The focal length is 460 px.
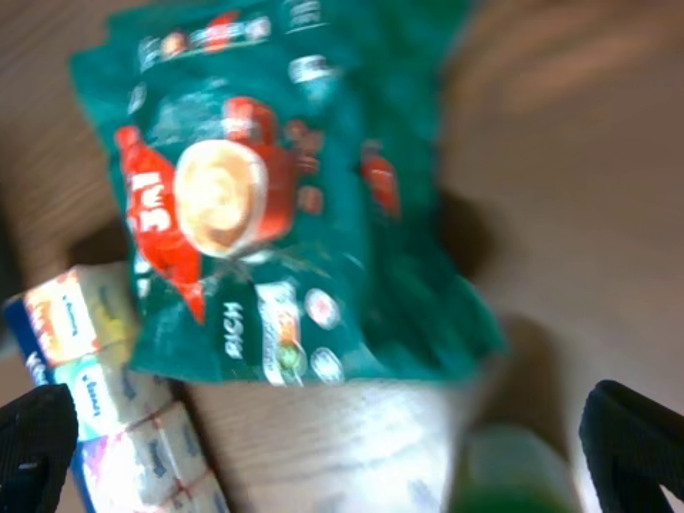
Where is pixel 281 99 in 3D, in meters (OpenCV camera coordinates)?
(-0.026, -0.068, 0.199)

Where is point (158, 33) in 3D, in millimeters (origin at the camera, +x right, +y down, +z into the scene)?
(-84, -102, 208)

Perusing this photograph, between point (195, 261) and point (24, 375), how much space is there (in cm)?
28.0

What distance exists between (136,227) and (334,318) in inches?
4.70

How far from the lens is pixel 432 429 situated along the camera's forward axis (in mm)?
276

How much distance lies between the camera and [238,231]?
0.213m

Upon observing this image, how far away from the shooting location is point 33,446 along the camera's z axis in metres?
0.080

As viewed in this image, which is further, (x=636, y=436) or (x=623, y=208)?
(x=623, y=208)

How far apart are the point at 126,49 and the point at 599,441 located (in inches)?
9.70

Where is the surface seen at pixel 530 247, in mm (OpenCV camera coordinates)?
(98, -5, 242)

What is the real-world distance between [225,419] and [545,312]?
0.223 meters

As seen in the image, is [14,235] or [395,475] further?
[14,235]

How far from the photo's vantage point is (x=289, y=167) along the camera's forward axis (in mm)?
200

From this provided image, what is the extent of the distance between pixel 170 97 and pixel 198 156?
0.095 ft

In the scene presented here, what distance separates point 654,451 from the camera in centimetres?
7.3

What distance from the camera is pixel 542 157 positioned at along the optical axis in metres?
0.233

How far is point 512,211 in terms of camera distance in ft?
0.793

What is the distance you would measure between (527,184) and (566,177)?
0.018 m

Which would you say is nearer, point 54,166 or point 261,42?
point 261,42

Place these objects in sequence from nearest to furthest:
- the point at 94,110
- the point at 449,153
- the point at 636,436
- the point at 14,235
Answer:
the point at 636,436, the point at 449,153, the point at 94,110, the point at 14,235

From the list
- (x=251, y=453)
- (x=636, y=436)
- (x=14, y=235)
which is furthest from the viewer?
(x=14, y=235)

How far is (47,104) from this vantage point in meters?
0.332

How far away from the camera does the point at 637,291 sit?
22.9 cm
